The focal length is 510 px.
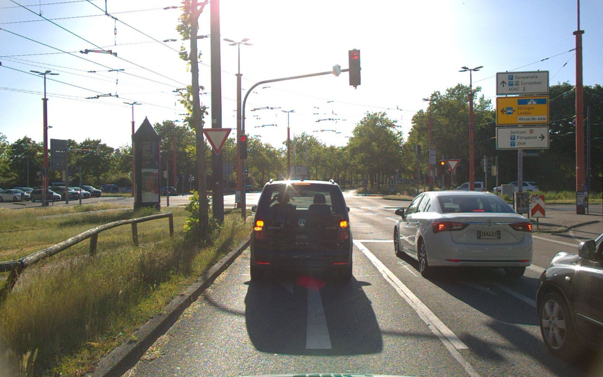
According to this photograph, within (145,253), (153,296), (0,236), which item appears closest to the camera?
(153,296)

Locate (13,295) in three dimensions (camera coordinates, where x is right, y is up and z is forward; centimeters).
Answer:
(-251, -90, 435)

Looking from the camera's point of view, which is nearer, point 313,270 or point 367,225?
point 313,270

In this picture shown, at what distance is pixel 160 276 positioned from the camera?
24.6 ft

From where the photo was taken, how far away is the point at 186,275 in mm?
7818

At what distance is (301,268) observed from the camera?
8188 mm

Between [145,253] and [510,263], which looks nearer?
[510,263]

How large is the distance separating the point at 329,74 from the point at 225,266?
9.98m

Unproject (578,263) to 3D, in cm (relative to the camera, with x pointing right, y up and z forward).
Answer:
(248, -68, 462)

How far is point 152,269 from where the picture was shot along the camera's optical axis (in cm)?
729

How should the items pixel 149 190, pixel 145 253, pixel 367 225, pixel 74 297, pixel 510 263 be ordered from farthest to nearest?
pixel 149 190, pixel 367 225, pixel 145 253, pixel 510 263, pixel 74 297

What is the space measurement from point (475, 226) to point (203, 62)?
25.0 ft

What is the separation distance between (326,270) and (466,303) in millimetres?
2297

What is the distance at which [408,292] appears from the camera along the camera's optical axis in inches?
289

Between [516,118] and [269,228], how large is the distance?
17.7 metres

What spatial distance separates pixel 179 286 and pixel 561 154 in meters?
67.5

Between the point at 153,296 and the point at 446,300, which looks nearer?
the point at 153,296

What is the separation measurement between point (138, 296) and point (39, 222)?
1609cm

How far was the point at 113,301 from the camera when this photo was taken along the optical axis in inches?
219

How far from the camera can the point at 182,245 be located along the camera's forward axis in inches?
428

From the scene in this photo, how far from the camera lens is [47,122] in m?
50.3

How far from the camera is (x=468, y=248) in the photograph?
812 centimetres

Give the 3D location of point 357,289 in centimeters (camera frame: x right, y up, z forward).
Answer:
(79, -153, 782)
